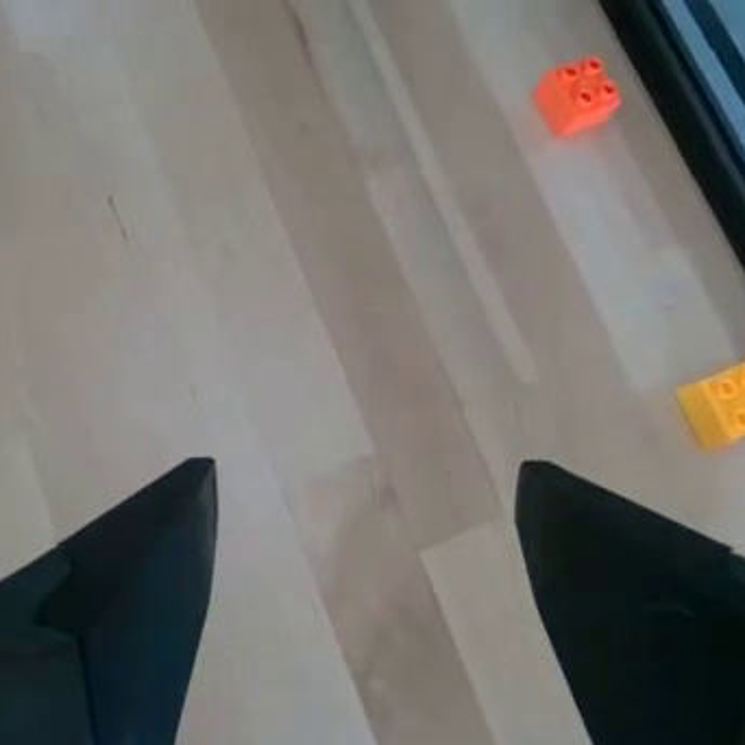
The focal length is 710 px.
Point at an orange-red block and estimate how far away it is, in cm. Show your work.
Pixel: (578, 94)
Endpoints: (541, 113), (611, 78)
Size in pixels = √((611 − 541)² + (113 − 78)²) = 78 px
Real size ≈ 4.0 cm
Distance from the camera = focal length × real size / size in pixels = 710 × 4.0 / 78 = 36.4 cm
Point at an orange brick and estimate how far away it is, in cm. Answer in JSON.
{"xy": [737, 401], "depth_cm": 34.4}
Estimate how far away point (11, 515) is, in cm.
28.1
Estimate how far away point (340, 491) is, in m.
0.311
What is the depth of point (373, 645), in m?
0.295
